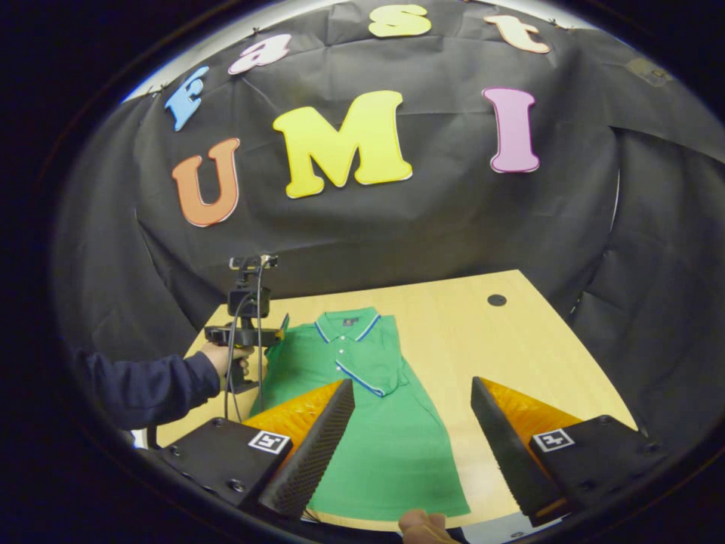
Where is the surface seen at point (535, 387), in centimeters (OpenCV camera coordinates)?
(31.4, 25.1, 32.4)

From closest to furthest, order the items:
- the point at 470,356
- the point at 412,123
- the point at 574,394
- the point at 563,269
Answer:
the point at 574,394, the point at 470,356, the point at 412,123, the point at 563,269

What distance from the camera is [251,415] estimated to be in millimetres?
396

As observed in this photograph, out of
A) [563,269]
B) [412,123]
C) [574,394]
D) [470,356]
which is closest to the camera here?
[574,394]

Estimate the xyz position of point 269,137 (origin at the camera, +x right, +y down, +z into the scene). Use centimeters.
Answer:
(-28.6, -42.9, 55.8)

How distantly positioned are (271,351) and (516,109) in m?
1.012

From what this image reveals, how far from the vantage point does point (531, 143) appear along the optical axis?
0.470 meters

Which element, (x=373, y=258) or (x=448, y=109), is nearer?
(x=448, y=109)

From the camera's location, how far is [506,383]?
35.9 cm

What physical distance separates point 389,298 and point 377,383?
0.334 metres

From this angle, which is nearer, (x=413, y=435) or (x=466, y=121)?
(x=413, y=435)

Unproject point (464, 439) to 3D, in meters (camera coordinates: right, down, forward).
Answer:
(0.151, 0.315, 0.284)

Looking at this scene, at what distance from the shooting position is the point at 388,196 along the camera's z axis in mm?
626

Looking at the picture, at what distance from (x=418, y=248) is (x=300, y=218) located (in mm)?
359

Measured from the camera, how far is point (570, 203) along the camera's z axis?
0.533 m

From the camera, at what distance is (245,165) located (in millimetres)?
598

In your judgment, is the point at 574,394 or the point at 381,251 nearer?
the point at 574,394

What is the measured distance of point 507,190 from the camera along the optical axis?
0.566 m

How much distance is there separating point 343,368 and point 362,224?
43.0 centimetres

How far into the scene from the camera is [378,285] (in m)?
0.784

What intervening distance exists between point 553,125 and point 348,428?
3.286ft

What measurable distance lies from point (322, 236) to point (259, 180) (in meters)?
0.280

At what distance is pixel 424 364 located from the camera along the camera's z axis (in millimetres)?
465
